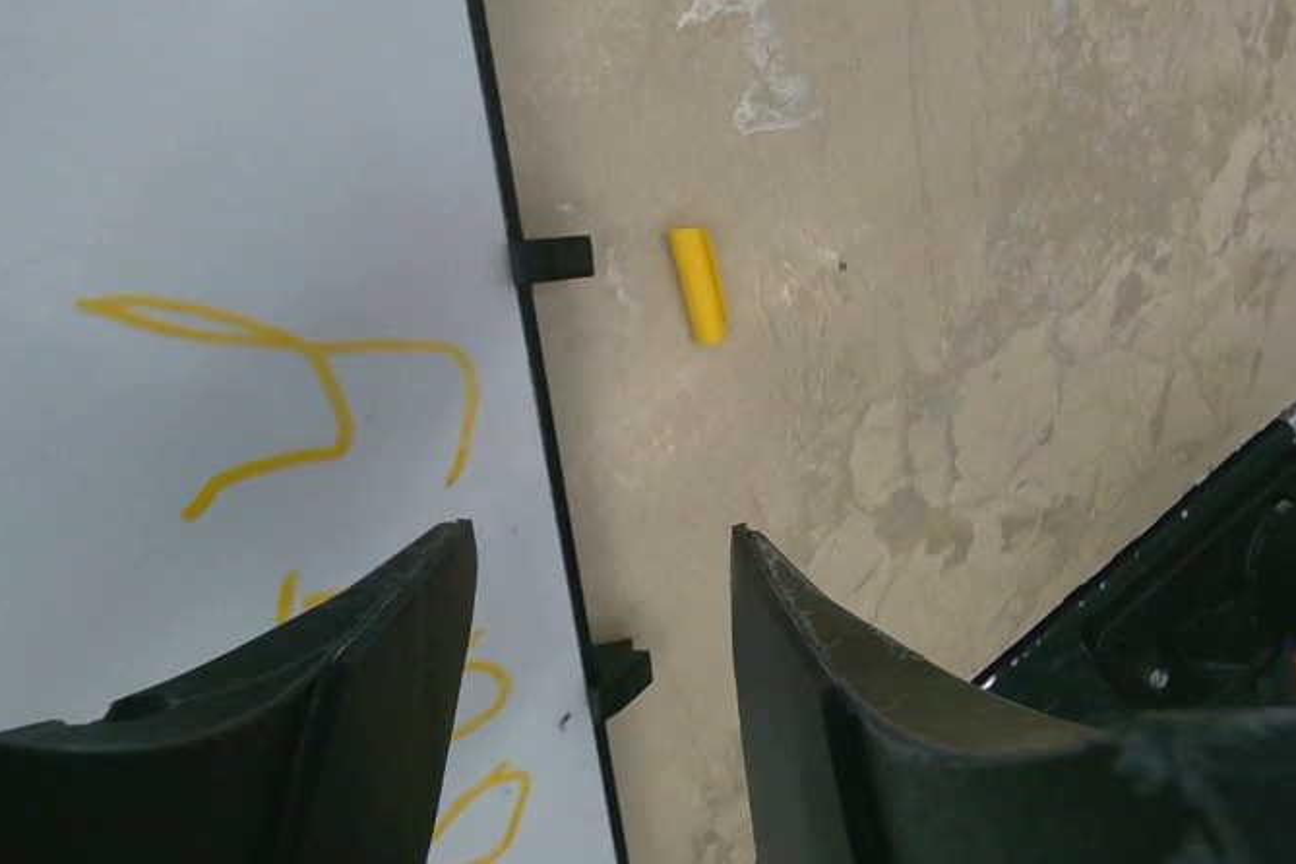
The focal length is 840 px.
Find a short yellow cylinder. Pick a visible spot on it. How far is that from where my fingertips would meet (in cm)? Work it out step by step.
Where the fingertips would meet: pixel (597, 543), depth ≈ 14.8 cm
Short yellow cylinder: pixel (698, 283), depth ≈ 28.3 cm
Ahead = object depth − fingertip depth = 28.3 − 14.8 = 13.5 cm
Right of the fingertips ≈ 2.7 cm
Down from the fingertips ≈ -6.6 cm
Total distance = √(ahead² + right² + down²) = √(13.5² + 2.7² + (-6.6)²) = 15.3 cm
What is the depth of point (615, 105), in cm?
27.2
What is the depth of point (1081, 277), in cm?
32.6
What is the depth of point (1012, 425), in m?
0.335
